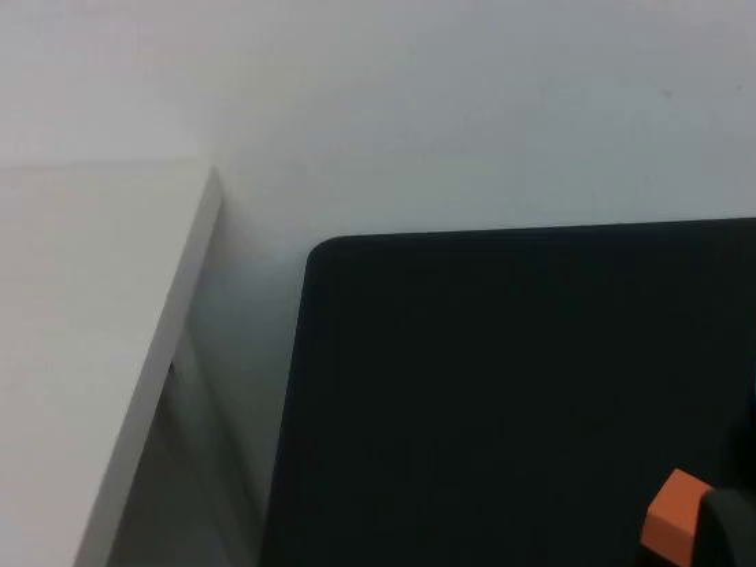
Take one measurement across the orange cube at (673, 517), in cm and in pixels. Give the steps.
Real size ≈ 5.4 cm
Edge pixels: (664, 556), (685, 473)
Apparent size = √((685 − 664)² + (556 − 473)²) = 86 px
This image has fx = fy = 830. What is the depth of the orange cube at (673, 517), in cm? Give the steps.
Distance from the camera = focal length × real size ÷ apparent size = 830 × 5.4 ÷ 86 = 52.1 cm
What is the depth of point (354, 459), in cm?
59.3
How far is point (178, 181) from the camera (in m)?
0.721
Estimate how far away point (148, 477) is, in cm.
109.7
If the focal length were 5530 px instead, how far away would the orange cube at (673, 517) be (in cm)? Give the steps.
Distance from the camera = focal length × real size ÷ apparent size = 5530 × 5.4 ÷ 86 = 347.2 cm
